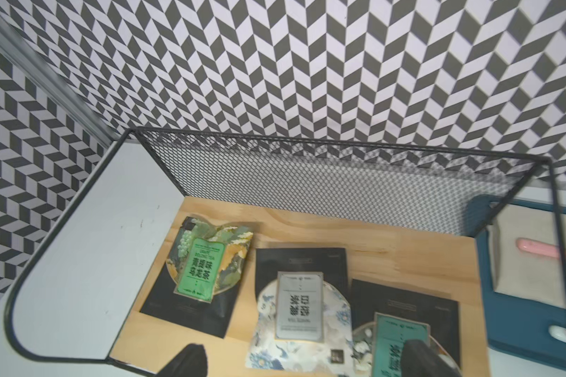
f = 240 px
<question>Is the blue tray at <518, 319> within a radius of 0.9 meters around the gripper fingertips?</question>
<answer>Yes</answer>
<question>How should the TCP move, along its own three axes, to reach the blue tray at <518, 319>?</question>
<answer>Right by 0.322 meters, then down by 0.181 meters, then forward by 0.171 meters</answer>
